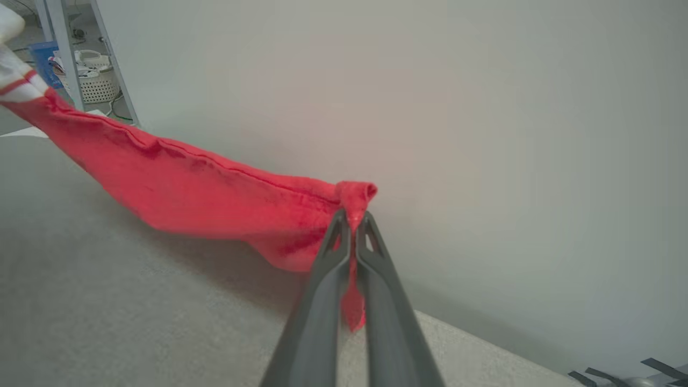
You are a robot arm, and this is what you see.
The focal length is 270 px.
[request] Guess how far point (x=143, y=281) is from the lens.
[reply] 27.3 cm
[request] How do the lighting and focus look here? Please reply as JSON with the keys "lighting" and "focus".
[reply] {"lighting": "soft and fairly dim", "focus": "slightly soft overall"}
[request] Which is farther out, the white basket at (x=96, y=80) or point (x=520, y=315)?
[reply] the white basket at (x=96, y=80)
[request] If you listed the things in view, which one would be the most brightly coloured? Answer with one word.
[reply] Fabric
[request] Guess how far point (x=458, y=363) is from the lens.
[reply] 27.6 cm
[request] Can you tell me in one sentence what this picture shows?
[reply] A gripper with two dark fingers pinches the end of a piece of red fabric and holds it stretched above a grey surface, next to a plain pale wall.
